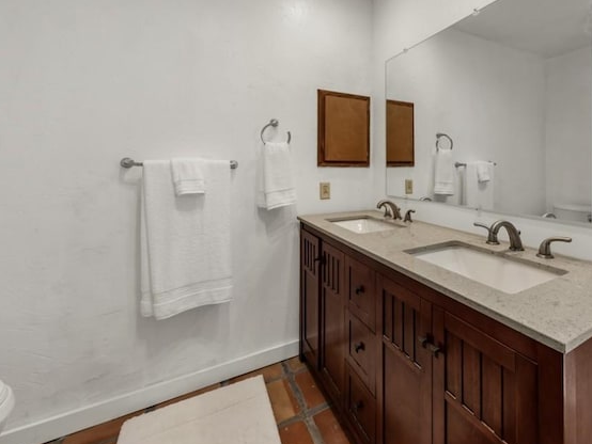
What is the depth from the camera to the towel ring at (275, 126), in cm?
173.5
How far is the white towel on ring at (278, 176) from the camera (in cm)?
166.6
